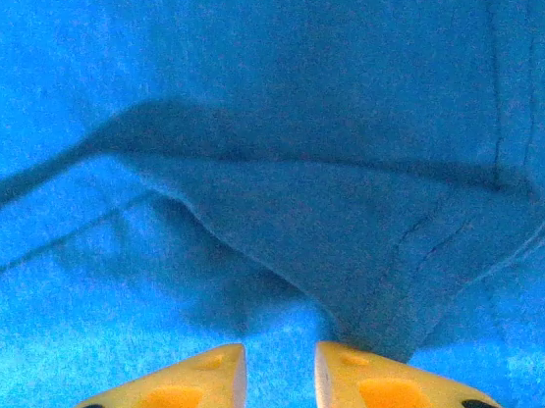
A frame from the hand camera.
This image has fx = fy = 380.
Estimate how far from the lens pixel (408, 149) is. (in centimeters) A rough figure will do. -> It's about 9cm away.
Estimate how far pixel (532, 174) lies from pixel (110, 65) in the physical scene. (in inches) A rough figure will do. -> The distance is about 4in.
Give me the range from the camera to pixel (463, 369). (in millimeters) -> Roughly 101mm from the viewpoint.
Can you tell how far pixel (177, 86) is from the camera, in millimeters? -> Depth: 86mm.
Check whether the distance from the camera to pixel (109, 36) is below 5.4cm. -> No
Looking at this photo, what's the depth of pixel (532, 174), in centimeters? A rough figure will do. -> It's roughly 9cm from the lens.
